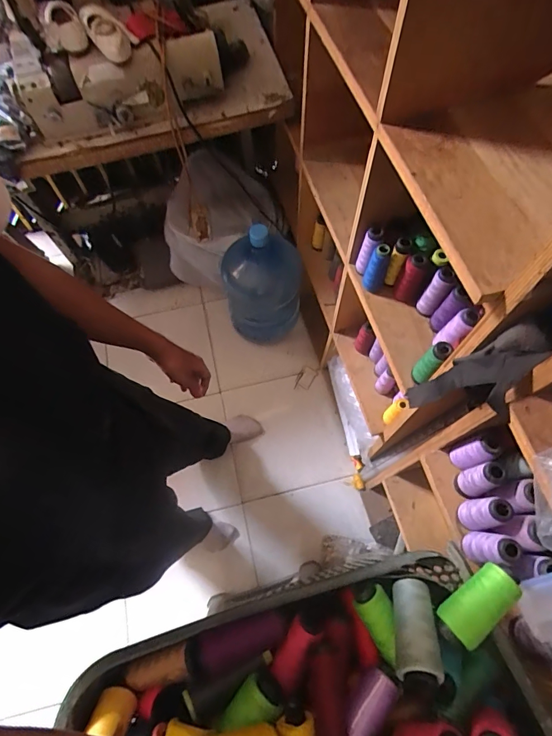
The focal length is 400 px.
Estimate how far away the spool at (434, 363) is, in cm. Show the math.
Edge pixels: (447, 342), (413, 382)
Actual span ≈ 9.2 cm
Span in pixels = √((447 - 413)² + (382 - 342)²) = 52 px
Distance = focal length · actual span / span in pixels = 400 · 9.2 / 52 = 70.8 cm
